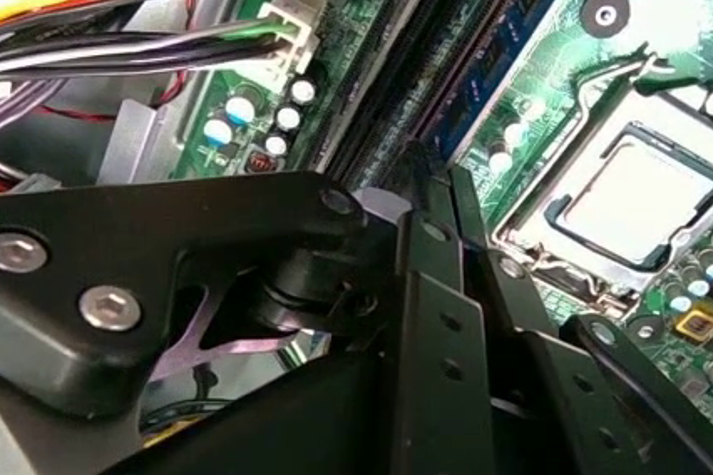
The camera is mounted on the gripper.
Query: The processor socket seen at (655, 166) — real length?
a: 70 mm b: 34 mm c: 146 mm d: 16 mm
Result: a
Query: What's the z-distance of the processor socket seen at (655, 166) from the camera?
a: 178 mm b: 110 mm
Result: a
